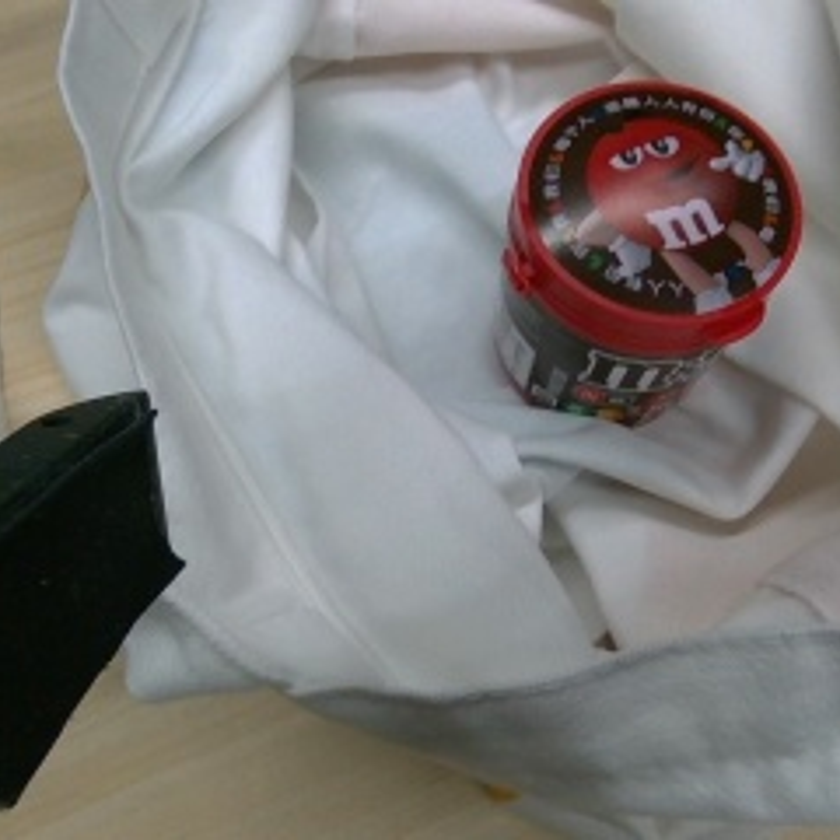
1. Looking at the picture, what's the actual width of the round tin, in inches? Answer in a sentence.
Side to side, the width of the round tin is about 2.4 inches.
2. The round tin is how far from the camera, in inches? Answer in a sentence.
The distance between the lens and the round tin is 6.4 inches.
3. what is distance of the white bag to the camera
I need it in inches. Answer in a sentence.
From the lens, the white bag is about 6.5 inches away.
